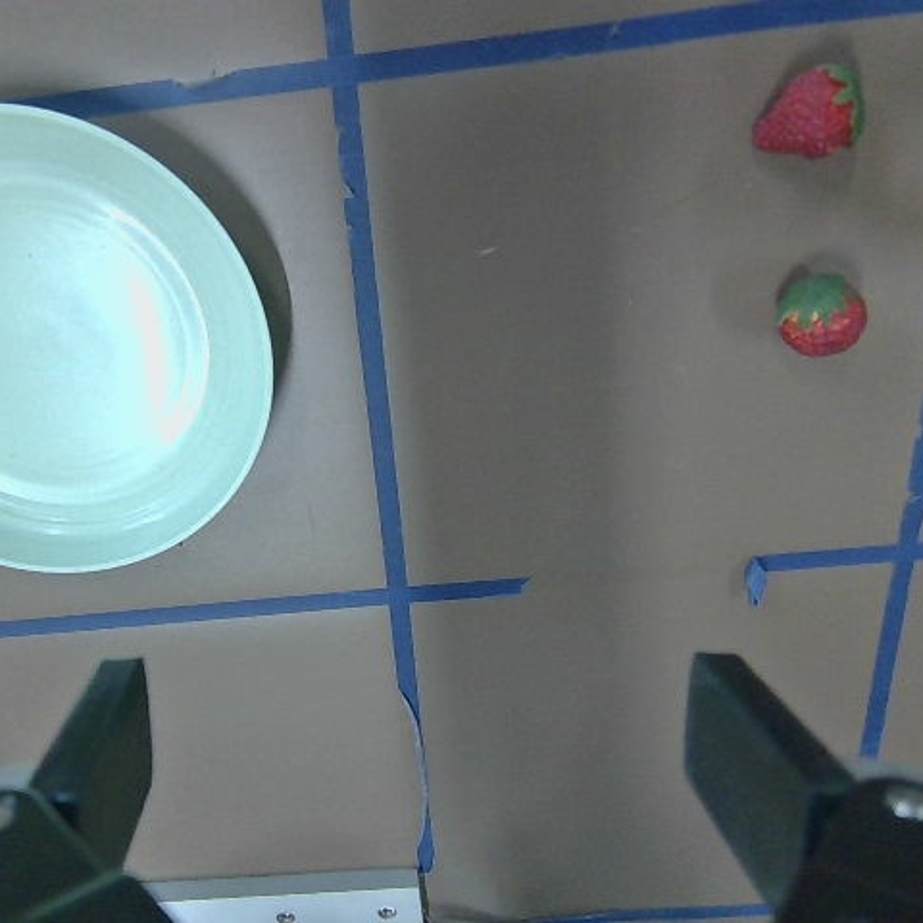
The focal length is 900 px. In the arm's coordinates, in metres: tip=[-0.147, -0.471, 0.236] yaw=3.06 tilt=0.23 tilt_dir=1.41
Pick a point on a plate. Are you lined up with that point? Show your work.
Plate: pixel (25, 331)
Going straight down, the gripper lands at: (399, 314)
Gap right in the picture ≈ -0.155 m
Gap up in the picture ≈ -0.003 m
Picture right, in the arm's axes = (cos(yaw), sin(yaw)) = (cos(3.06), sin(3.06)) = (-0.997, 0.082)
Picture up, in the arm's axes = (-sin(yaw), cos(yaw)) = (-0.082, -0.997)
Move = gap right × picture right + gap up × picture up = -0.155 × (-0.997, 0.082) + (-0.003) × (-0.082, -0.997) = (0.155, -0.010) m
Target = tip + move = (-0.147, -0.471) + (0.155, -0.010) = (0.008, -0.481) m
Distance to move = √(0.155² + (-0.010)²) = 0.155 m
Lined up (within 0.02 m)? 0.155 ≥ 0.02, so no
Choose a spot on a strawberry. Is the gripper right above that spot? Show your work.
Strawberry: pixel (818, 114)
Going straight down, the gripper lands at: (399, 314)
Gap right in the picture ≈ 0.144 m
Gap up in the picture ≈ 0.077 m
Picture right, in the arm's axes = (cos(yaw), sin(yaw)) = (cos(3.06), sin(3.06)) = (-0.997, 0.082)
Picture up, in the arm's axes = (-sin(yaw), cos(yaw)) = (-0.082, -0.997)
Move = gap right × picture right + gap up × picture up = 0.144 × (-0.997, 0.082) + 0.077 × (-0.082, -0.997) = (-0.150, -0.065) m
Target = tip + move = (-0.147, -0.471) + (-0.150, -0.065) = (-0.297, -0.536) m
Distance to move = √((-0.150)² + (-0.065)²) = 0.163 m
Lined up (within 0.02 m)? 0.163 ≥ 0.02, so no
